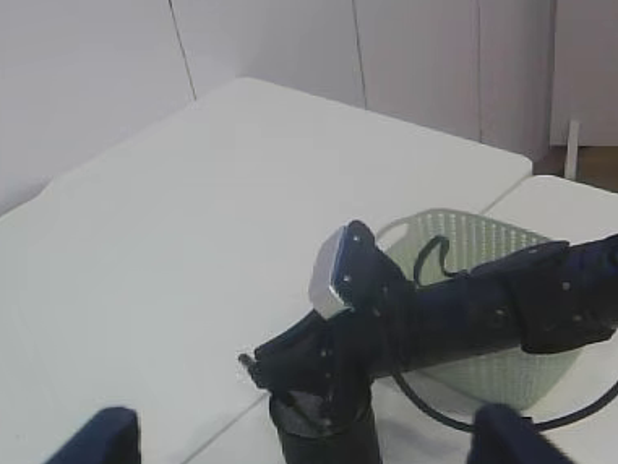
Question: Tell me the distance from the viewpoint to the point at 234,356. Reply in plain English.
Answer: The camera is separated from the point at 234,356 by 82.7cm.

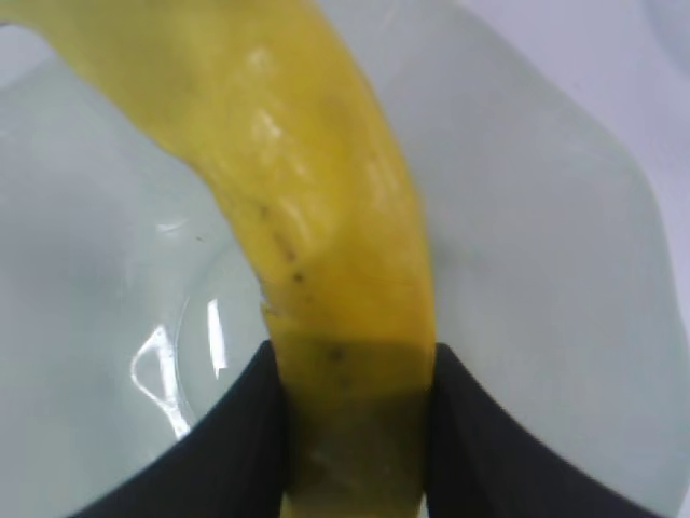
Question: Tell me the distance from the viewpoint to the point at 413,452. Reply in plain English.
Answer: The camera is separated from the point at 413,452 by 10.0cm.

